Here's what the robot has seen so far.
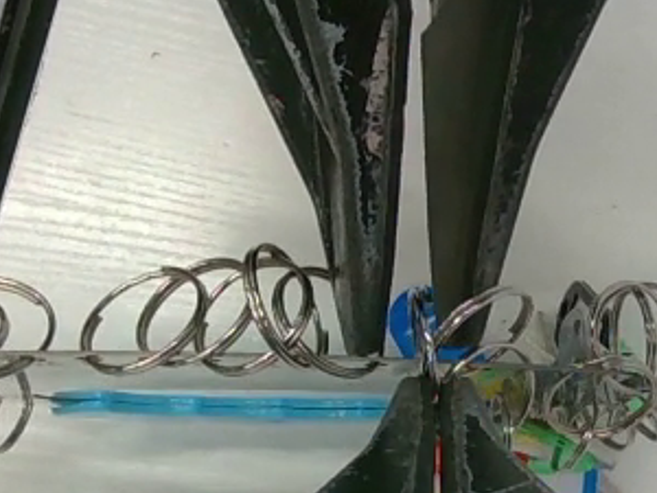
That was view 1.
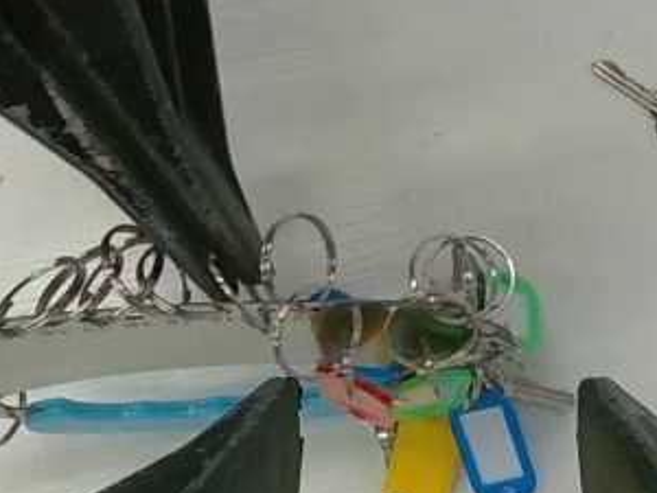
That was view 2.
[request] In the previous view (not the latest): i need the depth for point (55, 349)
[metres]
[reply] 0.246
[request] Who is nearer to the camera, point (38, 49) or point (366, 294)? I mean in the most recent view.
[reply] point (38, 49)
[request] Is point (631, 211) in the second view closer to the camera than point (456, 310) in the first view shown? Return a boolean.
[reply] False
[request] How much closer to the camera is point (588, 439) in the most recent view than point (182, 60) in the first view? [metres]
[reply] 0.150
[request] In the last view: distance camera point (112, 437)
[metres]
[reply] 0.300
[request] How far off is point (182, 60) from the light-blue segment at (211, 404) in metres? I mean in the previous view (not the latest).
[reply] 0.110
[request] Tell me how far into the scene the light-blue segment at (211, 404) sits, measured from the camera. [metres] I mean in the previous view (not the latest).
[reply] 0.256
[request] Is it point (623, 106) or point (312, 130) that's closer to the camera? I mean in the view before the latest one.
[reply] point (312, 130)
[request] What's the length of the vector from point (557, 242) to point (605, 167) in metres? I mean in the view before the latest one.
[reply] 0.033
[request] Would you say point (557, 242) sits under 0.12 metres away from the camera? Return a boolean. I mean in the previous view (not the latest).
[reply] False
